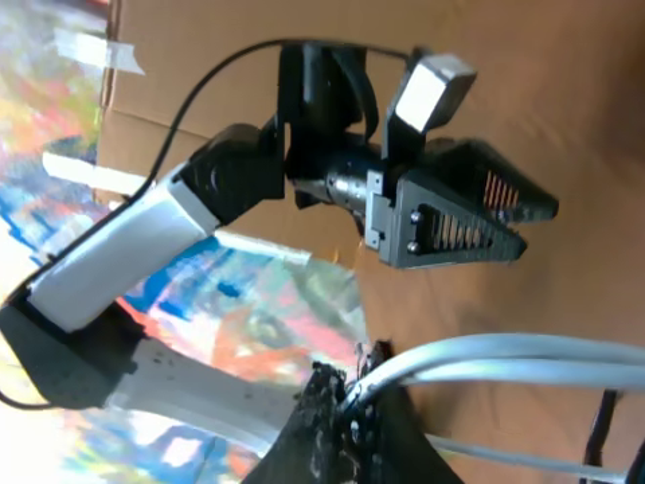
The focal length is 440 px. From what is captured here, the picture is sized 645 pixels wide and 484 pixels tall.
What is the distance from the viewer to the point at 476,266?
51.4 centimetres

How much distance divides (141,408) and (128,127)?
671 mm

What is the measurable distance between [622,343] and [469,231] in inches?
6.08

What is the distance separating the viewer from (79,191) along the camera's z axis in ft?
3.209

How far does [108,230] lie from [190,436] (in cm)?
112.2

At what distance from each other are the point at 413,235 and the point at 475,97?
1.476 ft

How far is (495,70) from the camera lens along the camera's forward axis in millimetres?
595

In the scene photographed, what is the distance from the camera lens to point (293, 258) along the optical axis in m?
1.073

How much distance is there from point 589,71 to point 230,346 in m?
1.020

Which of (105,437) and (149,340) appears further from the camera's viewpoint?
(105,437)

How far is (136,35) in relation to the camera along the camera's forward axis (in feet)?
2.741

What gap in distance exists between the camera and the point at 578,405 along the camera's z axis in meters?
0.323

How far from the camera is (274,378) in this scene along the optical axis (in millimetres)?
1231

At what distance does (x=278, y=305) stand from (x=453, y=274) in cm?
64.4

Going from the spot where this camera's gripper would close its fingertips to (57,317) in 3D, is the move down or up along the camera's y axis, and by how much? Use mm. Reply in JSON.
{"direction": "down", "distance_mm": 30}

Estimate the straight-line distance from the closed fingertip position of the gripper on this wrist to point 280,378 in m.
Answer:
1.196

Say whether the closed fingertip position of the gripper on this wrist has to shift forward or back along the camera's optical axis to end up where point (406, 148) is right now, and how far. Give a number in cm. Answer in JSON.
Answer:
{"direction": "forward", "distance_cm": 20.2}

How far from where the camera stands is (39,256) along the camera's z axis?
3.433 feet

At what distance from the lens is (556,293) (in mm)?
375

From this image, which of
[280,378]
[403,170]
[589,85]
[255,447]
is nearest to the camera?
[403,170]

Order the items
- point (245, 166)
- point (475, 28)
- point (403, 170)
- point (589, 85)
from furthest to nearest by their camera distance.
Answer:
point (475, 28) → point (589, 85) → point (245, 166) → point (403, 170)

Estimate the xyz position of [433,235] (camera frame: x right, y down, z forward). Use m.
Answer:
(0.070, -0.004, 0.273)

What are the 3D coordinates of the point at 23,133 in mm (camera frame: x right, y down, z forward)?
(-618, -225, 920)

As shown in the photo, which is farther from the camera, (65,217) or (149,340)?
(65,217)

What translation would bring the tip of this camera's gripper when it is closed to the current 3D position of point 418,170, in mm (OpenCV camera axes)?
(56, -79, 173)

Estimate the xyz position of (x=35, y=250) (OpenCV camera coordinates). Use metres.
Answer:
(-0.668, 0.020, 1.037)

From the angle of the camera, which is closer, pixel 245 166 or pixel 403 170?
pixel 403 170
